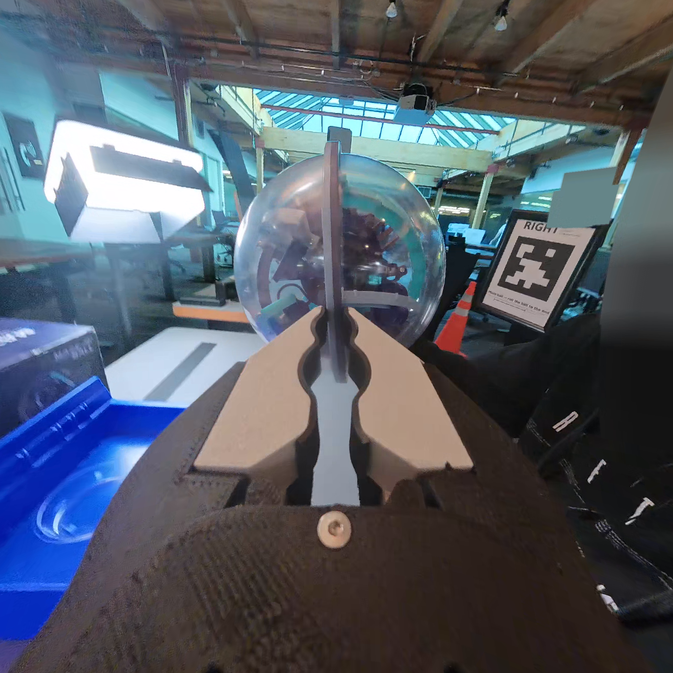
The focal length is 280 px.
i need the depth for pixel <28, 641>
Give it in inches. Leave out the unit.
9.9
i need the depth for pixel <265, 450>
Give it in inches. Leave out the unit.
2.7
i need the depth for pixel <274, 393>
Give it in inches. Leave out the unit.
3.3
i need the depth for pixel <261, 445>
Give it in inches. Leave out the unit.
2.7
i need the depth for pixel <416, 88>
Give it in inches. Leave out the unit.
159.9
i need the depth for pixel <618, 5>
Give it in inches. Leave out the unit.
119.2
